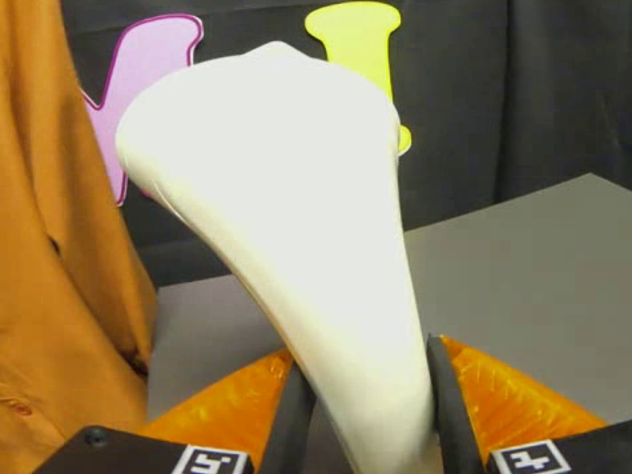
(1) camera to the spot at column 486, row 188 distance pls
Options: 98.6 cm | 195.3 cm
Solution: 98.6 cm
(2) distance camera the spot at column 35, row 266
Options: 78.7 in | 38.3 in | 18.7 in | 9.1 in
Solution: 9.1 in
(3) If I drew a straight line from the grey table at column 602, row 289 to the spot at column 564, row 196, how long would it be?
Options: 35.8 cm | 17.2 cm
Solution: 17.2 cm
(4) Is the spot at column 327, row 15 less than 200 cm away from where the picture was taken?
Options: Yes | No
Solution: Yes
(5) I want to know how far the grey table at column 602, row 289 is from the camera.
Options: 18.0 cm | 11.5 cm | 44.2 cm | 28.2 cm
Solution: 28.2 cm
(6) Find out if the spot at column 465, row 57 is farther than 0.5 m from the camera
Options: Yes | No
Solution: Yes
